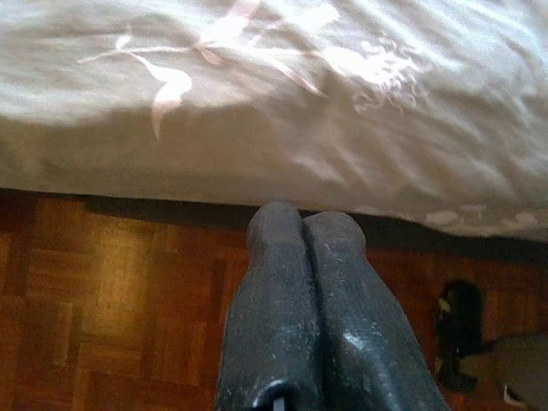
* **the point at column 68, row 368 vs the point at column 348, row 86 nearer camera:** The point at column 348, row 86.
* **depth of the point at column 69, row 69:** 26 cm.
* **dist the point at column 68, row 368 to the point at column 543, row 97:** 87 cm.
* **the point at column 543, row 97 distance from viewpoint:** 24 cm.
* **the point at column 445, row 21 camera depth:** 24 cm.
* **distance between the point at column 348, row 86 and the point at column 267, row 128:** 7 cm.
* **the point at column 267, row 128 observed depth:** 26 cm.
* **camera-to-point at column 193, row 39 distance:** 25 cm.
